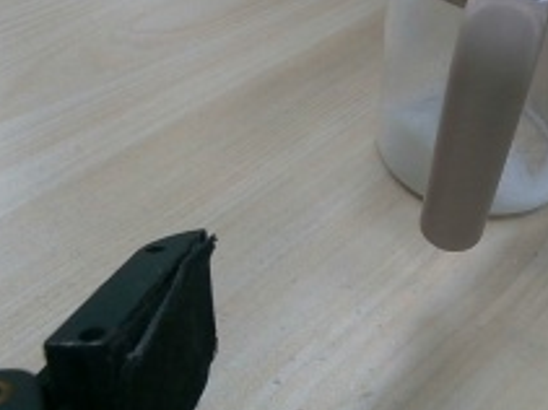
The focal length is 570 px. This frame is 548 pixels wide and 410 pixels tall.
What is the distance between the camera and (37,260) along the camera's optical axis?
18.9cm

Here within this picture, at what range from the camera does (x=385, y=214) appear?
0.192 metres

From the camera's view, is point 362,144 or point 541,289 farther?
point 362,144

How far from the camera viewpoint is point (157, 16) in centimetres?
28.7

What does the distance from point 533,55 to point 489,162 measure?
2.7 cm

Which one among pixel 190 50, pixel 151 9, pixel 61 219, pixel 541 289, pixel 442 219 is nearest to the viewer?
pixel 442 219

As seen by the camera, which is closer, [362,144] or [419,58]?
[419,58]

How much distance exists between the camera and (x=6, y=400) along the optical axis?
0.220ft

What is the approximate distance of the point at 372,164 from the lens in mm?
209

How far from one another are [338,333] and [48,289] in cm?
8.9

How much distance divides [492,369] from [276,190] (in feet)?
0.311

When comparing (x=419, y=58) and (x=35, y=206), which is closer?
(x=419, y=58)

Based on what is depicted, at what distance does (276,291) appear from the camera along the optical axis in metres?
0.174

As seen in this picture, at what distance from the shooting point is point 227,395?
15.3 cm

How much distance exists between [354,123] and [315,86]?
29mm

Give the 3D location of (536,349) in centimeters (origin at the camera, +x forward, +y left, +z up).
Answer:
(15.3, -7.6, -4.2)

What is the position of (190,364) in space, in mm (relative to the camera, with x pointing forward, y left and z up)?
(89, 12, -25)

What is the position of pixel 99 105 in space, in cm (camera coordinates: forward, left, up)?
(24.1, 6.8, 4.0)

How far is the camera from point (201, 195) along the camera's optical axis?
0.668 ft

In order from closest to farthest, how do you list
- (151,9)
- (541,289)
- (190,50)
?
(541,289) → (190,50) → (151,9)

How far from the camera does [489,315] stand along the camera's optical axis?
16.2 centimetres

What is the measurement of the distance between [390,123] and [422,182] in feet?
0.075

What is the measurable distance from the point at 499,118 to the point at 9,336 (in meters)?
0.145
